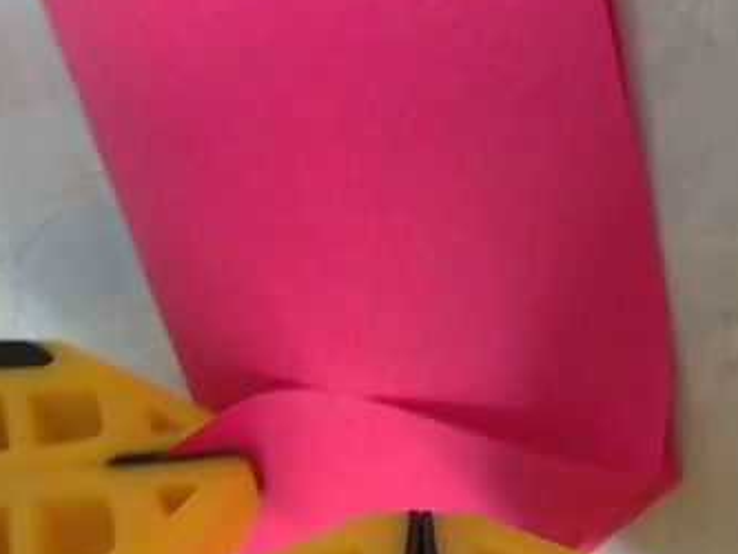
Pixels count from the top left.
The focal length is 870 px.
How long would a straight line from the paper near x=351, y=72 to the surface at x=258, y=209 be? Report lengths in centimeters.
3.0 centimeters.

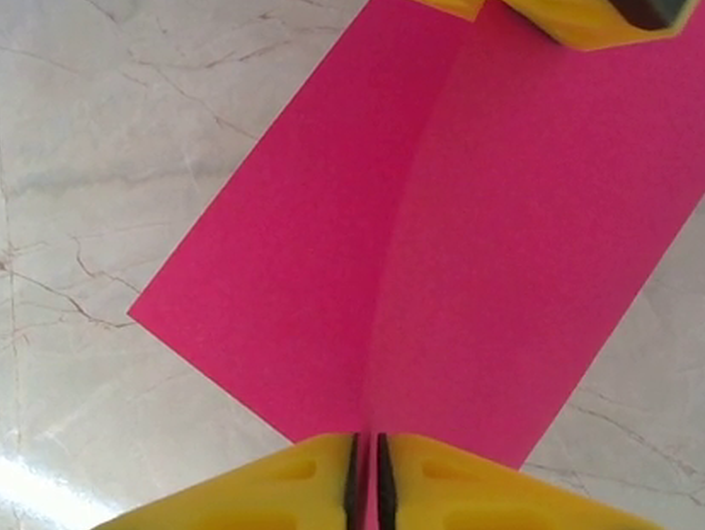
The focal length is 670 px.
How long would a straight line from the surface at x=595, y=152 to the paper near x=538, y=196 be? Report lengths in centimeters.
1.8 centimeters.

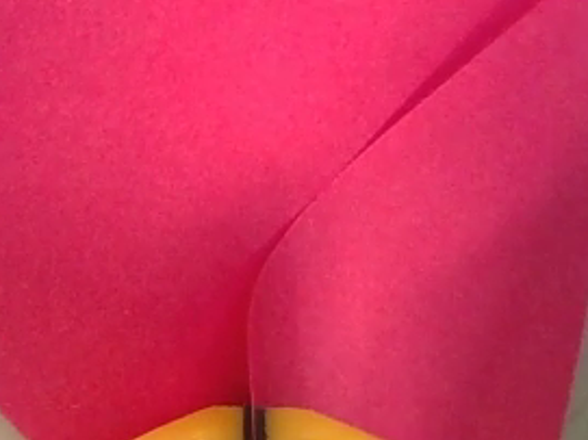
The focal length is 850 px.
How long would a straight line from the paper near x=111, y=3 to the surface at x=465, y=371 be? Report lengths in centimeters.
6.3 centimeters.

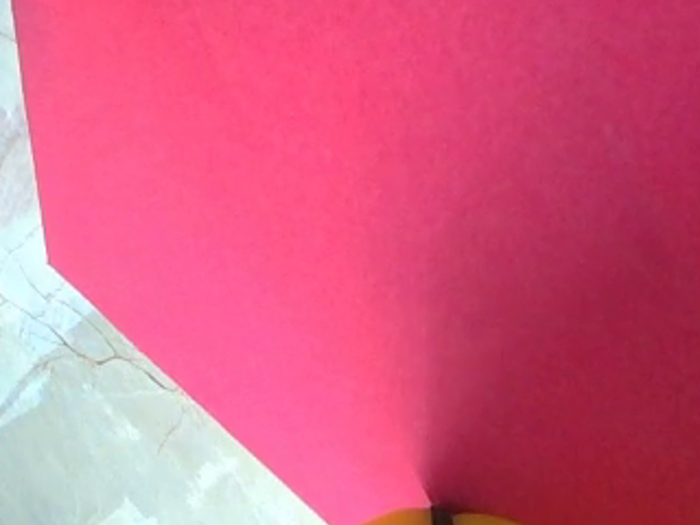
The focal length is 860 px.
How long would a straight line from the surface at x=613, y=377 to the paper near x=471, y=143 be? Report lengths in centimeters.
2.1 centimeters.

